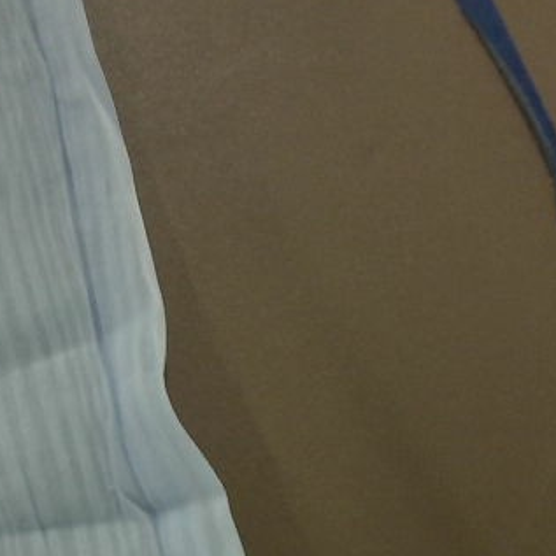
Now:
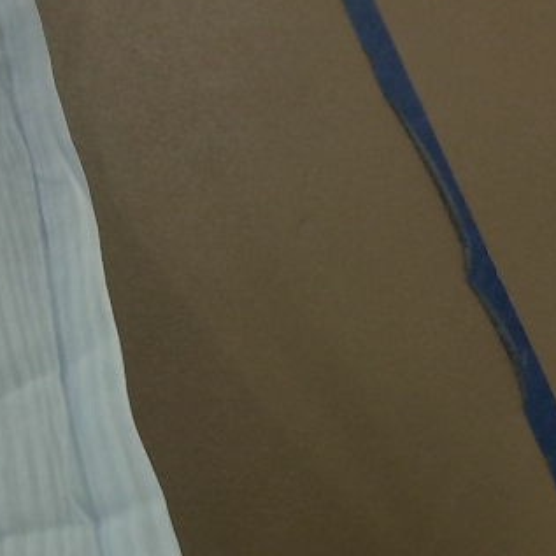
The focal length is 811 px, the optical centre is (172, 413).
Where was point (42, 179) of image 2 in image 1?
[67, 97]
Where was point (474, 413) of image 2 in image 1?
out of view
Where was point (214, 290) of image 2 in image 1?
[270, 227]
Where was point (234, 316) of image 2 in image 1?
[293, 258]
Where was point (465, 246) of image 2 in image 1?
out of view
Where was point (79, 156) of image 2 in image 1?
[110, 72]
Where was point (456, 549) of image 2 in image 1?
out of view
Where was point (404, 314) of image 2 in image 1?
[490, 258]
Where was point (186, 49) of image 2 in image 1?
out of view
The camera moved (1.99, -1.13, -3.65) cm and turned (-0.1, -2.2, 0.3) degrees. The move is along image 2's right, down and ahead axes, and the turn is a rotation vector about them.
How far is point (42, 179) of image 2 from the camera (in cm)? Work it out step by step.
In image 1: (67, 97)
Lens distortion: small
With the camera's turn undone = (67, 97) rotated by (0.1, 2.2, -0.3) degrees = (97, 97)
Disparity in y = 97 - 179 = -82 px
Pixels from centre = 97 - 413 = -316 px
Depth = (focal length * move down - pixels from centre * move ahead) / disparity = (811 * (-1.13) - (-316) * (-3.65)) / (-82) = (-916.43 - 1153.4) / (-82) = -2069.83 / (-82) = 25.2 cm
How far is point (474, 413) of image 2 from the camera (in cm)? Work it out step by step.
In image 1: out of view, so can't triangulate
Depth ≈ 23.3 cm
